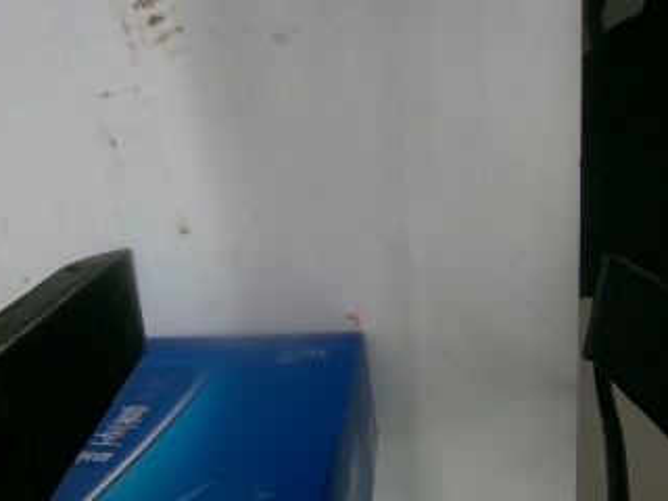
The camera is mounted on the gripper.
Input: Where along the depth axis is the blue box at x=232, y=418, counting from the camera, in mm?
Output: 242 mm
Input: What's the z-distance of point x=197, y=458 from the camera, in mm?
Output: 216 mm
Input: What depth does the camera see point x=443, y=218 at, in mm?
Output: 281 mm
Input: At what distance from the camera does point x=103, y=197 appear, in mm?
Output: 317 mm
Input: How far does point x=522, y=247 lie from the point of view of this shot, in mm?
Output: 279 mm
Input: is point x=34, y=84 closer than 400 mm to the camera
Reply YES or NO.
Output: YES
